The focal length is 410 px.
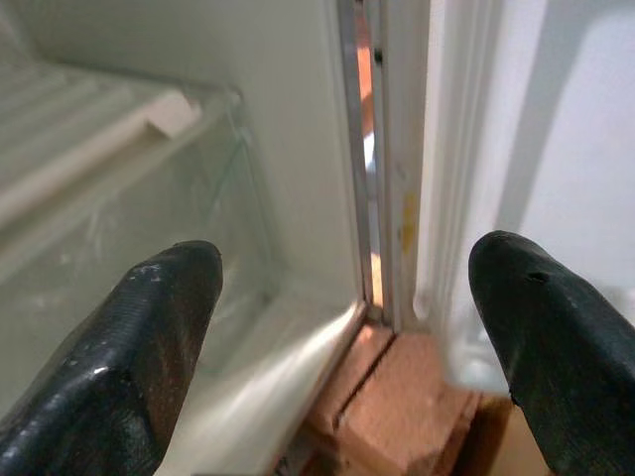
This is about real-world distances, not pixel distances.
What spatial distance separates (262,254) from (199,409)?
0.489ft

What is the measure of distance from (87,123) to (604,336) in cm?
25.0

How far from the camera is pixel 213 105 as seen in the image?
27.8cm

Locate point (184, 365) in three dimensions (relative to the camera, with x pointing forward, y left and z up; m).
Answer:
(0.078, 0.026, -0.024)

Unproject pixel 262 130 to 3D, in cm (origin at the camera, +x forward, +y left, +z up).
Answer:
(31.1, 4.5, 8.3)

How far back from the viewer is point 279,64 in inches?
10.37

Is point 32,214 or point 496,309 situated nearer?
point 496,309

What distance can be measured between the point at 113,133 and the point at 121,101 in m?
0.026

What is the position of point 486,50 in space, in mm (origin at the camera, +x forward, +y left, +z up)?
(180, -74, 84)

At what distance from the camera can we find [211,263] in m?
0.094

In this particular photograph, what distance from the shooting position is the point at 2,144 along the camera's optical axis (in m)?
0.210

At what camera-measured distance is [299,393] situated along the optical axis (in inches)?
14.06

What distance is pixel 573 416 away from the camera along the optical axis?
0.066 m

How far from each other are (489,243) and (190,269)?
6.7 centimetres

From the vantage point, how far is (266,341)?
1.277 ft

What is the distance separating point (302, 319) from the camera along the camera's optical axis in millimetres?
402

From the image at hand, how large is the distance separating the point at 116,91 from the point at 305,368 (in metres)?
0.267

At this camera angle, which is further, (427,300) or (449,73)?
(427,300)

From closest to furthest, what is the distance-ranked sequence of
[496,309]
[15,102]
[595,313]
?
[595,313] < [496,309] < [15,102]

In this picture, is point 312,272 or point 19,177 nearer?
point 19,177

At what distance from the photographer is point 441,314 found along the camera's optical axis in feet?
1.156

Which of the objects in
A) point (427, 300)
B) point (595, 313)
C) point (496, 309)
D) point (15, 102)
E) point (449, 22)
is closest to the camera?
point (595, 313)
